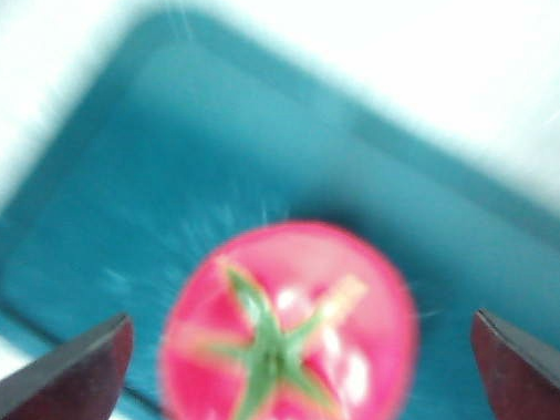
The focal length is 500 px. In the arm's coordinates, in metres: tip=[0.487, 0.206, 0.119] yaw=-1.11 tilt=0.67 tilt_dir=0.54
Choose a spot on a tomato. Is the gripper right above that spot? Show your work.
Tomato: pixel (287, 347)
Where the gripper would land: (308, 331)
Error right in the image ≈ -0.006 m
Error up in the image ≈ -0.004 m
Image right, in the arm's axes = (cos(yaw), sin(yaw)) = (cos(-1.11), sin(-1.11)) = (0.445, -0.896)
Image up, in the arm's axes = (-sin(yaw), cos(yaw)) = (0.896, 0.445)
Move = error right × image right + error up × image up = -0.006 × (0.445, -0.896) + (-0.004) × (0.896, 0.445) = (-0.006, 0.004) m
Goal = tip + move = (0.487, 0.206) + (-0.006, 0.004) = (0.481, 0.210) m
Length of the move = √((-0.006)² + 0.004²) = 0.007 m
Lined up (within 0.02 m)? 0.007 < 0.02, so yes
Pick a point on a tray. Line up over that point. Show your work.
Tray: pixel (105, 221)
Where the gripper would land: (308, 331)
Error right in the image ≈ -0.086 m
Error up in the image ≈ 0.047 m
Image right, in the arm's axes = (cos(yaw), sin(yaw)) = (cos(-1.11), sin(-1.11)) = (0.445, -0.896)
Image up, in the arm's axes = (-sin(yaw), cos(yaw)) = (0.896, 0.445)
Move = error right × image right + error up × image up = -0.086 × (0.445, -0.896) + 0.047 × (0.896, 0.445) = (0.004, 0.098) m
Goal = tip + move = (0.487, 0.206) + (0.004, 0.098) = (0.491, 0.304) m
Length of the move = √(0.004² + 0.098²) = 0.098 m
Lined up to begin with (within 0.02 m)? 0.098 ≥ 0.02, so no
